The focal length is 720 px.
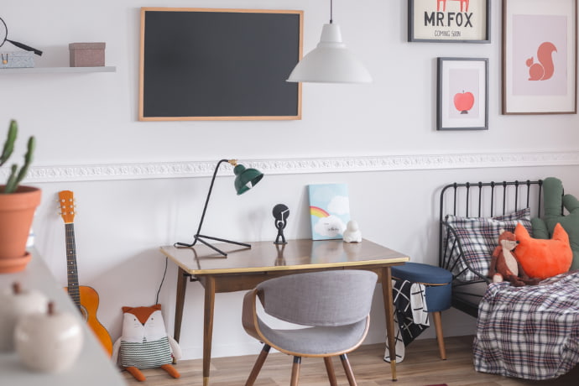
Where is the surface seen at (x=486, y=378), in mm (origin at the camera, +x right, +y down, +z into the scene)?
(991, 936, 3619)

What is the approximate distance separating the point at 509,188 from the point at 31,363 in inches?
149

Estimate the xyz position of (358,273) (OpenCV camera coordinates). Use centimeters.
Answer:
(27, 32, 280)

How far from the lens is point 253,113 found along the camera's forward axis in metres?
3.87

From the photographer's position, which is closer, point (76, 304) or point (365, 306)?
point (365, 306)

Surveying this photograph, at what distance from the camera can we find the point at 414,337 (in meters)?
3.81

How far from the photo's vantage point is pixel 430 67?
4.16 meters

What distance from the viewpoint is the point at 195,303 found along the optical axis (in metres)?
3.91

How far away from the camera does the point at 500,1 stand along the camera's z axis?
13.9ft

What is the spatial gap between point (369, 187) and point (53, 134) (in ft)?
5.73

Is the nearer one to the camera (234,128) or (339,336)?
(339,336)

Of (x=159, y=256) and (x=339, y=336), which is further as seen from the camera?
(x=159, y=256)

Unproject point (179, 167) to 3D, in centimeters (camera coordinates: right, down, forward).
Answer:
(-58, -13, 379)

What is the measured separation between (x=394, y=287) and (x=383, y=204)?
53 centimetres

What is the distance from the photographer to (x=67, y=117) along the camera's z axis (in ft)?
11.9

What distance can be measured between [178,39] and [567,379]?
2623 mm

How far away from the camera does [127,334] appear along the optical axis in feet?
12.1

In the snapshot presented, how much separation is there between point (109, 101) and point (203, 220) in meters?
0.79

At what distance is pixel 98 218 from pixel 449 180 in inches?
79.5

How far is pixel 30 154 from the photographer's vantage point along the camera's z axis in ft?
4.38

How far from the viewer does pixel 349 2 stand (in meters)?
3.98
